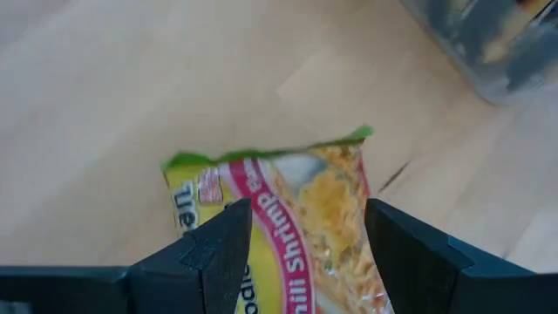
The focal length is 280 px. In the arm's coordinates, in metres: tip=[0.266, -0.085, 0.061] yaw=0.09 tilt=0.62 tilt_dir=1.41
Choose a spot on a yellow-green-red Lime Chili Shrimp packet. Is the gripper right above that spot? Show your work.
Yellow-green-red Lime Chili Shrimp packet: pixel (328, 188)
Spot straight below the gripper: (290, 214)
Gap right in the image ~ 0.020 m
Gap up in the image ~ 0.013 m
Image right, in the arm's axes = (cos(yaw), sin(yaw)) = (cos(0.09), sin(0.09)) = (0.996, 0.090)
Image up, in the arm's axes = (-sin(yaw), cos(yaw)) = (-0.090, 0.996)
Move = gap right * image right + gap up * image up = 0.020 * (0.996, 0.090) + 0.013 * (-0.090, 0.996) = (0.019, 0.015) m
Goal = tip + move = (0.266, -0.085) + (0.019, 0.015) = (0.285, -0.070) m
Distance to move = sqrt(0.019**2 + 0.015**2) = 0.024 m
Lined up (within 0.02 m)? 0.024 >= 0.02, so no
